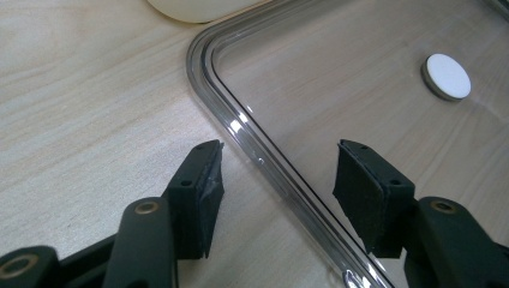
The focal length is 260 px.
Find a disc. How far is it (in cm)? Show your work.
Pixel: (448, 76)
Edges: (427, 59), (465, 97)
Span in pixels = √((465 − 427)² + (97 − 59)²) = 54 px
Actual span ≈ 3.6 cm
Depth = focal length × actual span / span in pixels = 260 × 3.6 / 54 = 17.3 cm
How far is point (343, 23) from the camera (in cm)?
17.6
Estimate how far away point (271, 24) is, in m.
0.156
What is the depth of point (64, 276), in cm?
5.7
